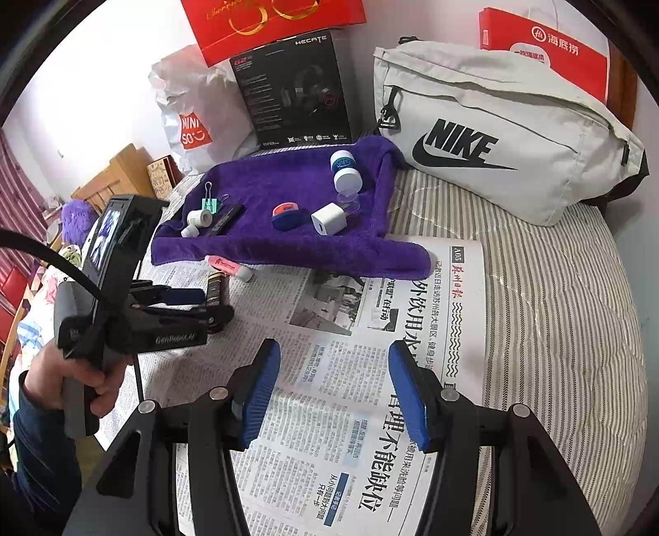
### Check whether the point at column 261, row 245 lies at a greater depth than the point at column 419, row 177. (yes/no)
No

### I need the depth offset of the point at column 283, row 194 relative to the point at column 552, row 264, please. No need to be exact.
15 centimetres

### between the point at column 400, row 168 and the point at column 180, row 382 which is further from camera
The point at column 400, row 168

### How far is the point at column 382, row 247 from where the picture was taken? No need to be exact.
22 centimetres

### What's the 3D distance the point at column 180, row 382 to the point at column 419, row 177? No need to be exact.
40 centimetres

